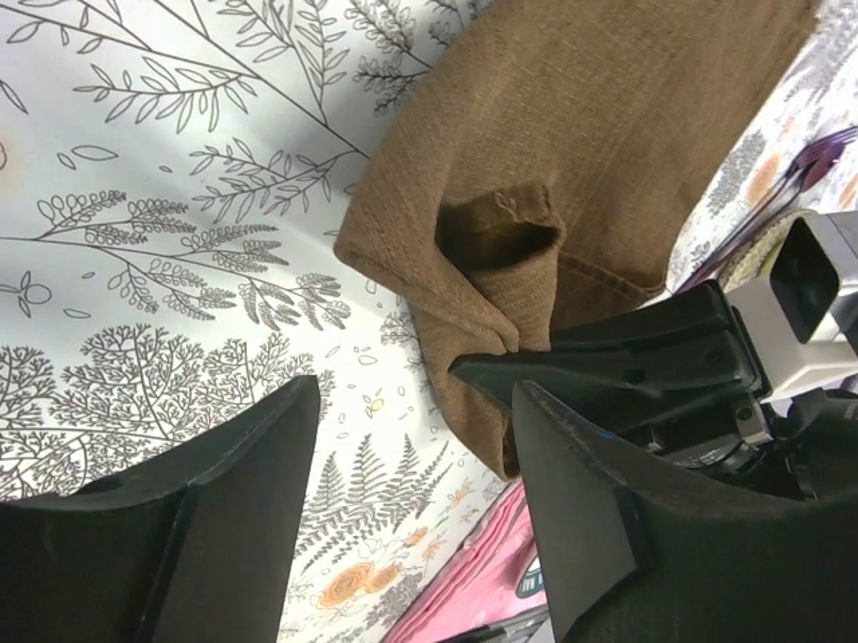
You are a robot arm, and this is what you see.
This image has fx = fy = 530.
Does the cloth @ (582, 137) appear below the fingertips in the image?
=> no
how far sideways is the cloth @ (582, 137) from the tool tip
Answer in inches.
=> 2.8 right
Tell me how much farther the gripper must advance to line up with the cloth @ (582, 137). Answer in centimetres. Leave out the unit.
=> 12.4
